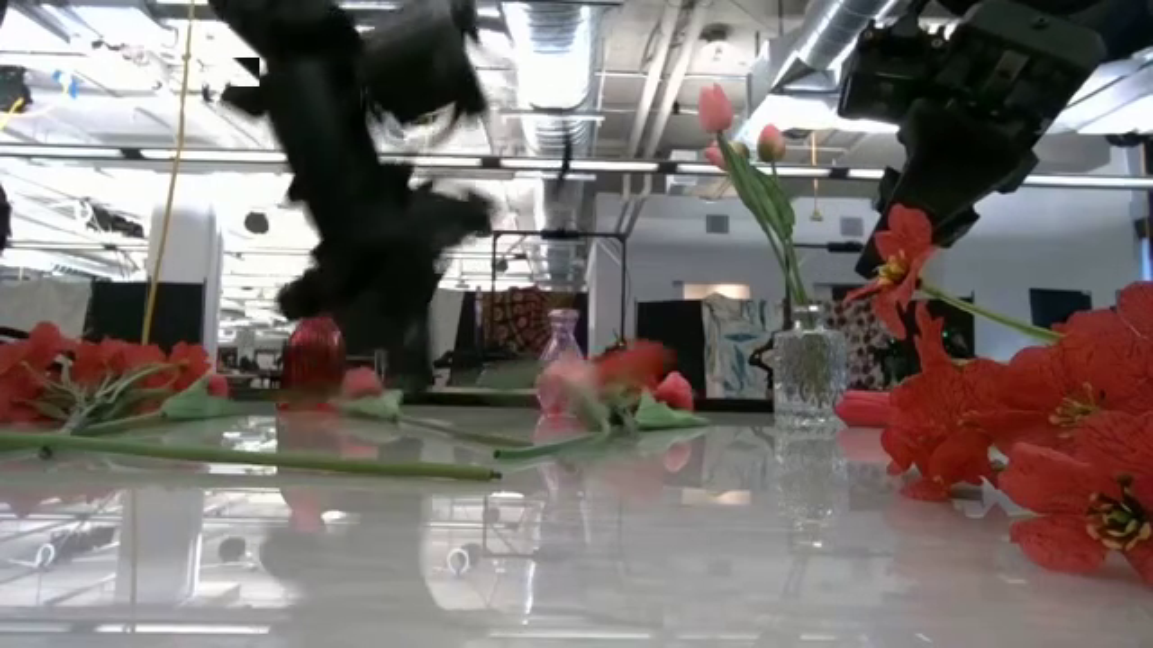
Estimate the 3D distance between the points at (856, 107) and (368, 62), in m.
0.296
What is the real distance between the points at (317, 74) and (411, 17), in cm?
6.4
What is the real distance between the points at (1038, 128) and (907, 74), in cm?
7.1
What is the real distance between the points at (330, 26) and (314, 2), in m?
0.016
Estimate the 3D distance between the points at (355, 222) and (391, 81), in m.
0.084
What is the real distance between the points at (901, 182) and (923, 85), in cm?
7.3
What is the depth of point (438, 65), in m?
0.339
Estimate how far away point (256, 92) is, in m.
0.351
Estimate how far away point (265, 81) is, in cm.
33.9
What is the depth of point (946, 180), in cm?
29.8
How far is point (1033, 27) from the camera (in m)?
0.244
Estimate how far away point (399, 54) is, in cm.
33.5
